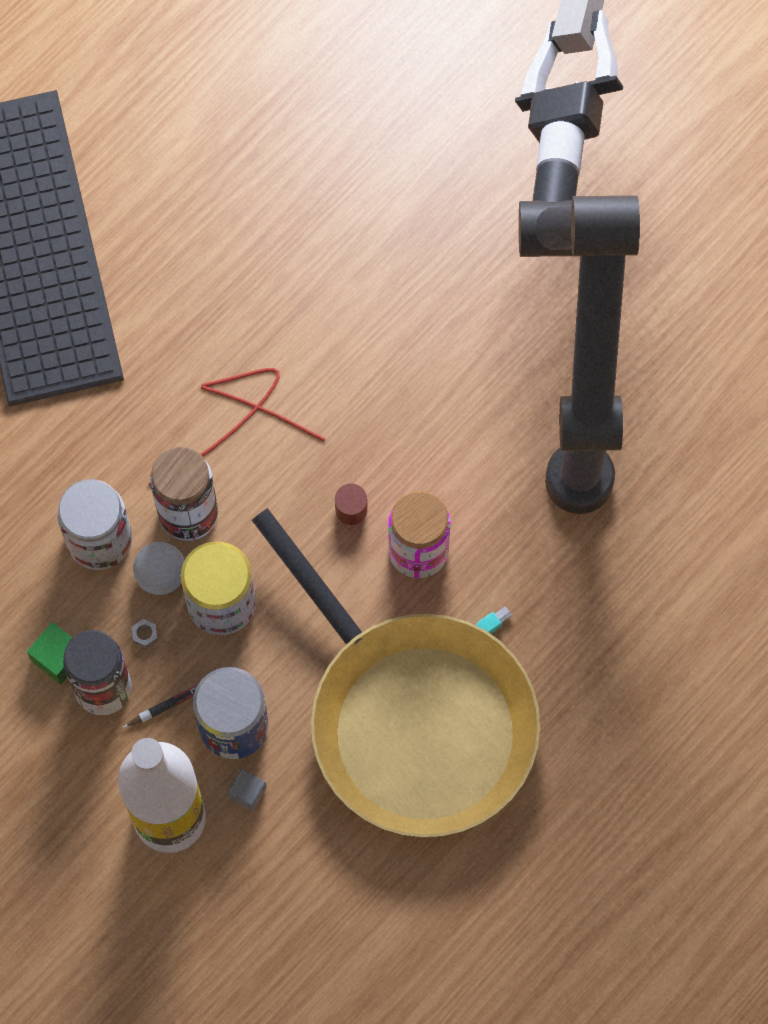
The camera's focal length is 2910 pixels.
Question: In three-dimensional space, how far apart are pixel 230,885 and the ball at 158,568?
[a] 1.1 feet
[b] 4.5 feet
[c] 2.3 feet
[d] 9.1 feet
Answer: [a]

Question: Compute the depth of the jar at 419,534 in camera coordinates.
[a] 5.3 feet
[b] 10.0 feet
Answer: [b]

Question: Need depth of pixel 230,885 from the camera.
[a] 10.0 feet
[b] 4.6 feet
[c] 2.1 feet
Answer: [a]

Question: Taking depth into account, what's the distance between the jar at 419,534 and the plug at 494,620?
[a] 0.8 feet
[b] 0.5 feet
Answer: [b]

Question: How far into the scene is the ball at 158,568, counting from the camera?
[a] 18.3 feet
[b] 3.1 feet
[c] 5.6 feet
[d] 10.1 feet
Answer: [d]

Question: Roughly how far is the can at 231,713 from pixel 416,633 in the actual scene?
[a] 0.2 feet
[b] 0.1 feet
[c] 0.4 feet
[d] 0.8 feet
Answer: [d]

